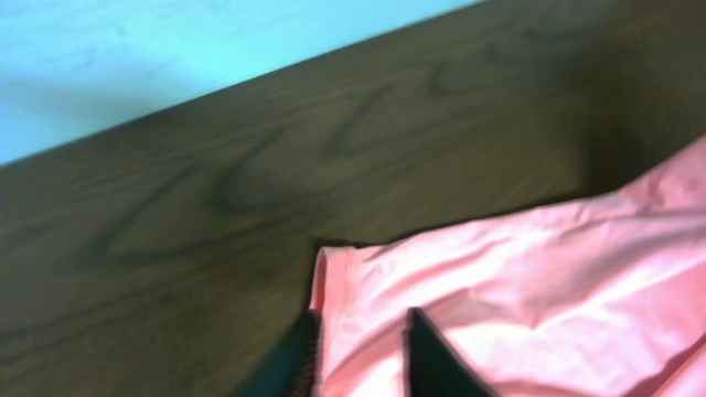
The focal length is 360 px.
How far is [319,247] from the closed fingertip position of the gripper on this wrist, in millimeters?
186

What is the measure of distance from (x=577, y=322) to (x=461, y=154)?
6.63 inches

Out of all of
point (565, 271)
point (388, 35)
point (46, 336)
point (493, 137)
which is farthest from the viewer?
point (388, 35)

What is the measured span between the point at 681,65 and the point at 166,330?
635 mm

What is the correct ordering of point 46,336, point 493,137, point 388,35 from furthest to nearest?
point 388,35
point 493,137
point 46,336

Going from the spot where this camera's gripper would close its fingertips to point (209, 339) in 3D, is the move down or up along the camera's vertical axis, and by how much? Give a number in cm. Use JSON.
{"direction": "down", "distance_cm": 6.1}

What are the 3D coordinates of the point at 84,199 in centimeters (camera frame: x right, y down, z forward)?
(-20.6, 0.0, 26.9)

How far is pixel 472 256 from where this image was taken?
0.957ft

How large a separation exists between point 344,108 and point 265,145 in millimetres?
84

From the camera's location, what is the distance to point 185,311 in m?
0.24

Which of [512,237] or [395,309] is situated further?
[512,237]

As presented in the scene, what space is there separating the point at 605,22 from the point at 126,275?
61.0 centimetres

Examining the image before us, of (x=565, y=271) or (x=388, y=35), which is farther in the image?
(x=388, y=35)

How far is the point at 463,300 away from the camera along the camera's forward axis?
27.5 cm

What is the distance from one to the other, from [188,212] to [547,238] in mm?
299

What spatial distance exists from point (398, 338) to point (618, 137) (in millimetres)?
323

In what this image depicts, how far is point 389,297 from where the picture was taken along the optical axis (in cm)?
26.9

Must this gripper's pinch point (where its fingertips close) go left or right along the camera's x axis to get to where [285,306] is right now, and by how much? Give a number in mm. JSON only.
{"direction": "left", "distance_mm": 49}

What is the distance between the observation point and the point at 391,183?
1.027 feet

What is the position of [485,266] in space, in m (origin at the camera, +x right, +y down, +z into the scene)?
(0.106, 0.055, 0.290)

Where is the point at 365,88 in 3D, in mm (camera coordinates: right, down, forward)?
(10, -110, 358)

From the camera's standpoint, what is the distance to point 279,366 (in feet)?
0.22

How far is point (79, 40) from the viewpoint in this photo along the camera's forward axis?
0.24 meters

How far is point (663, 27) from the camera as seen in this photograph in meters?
0.48

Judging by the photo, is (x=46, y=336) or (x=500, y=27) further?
(x=500, y=27)

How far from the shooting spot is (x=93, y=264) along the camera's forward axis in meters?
0.25

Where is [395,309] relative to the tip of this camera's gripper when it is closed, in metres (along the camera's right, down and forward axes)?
(0.030, 0.048, 0.170)
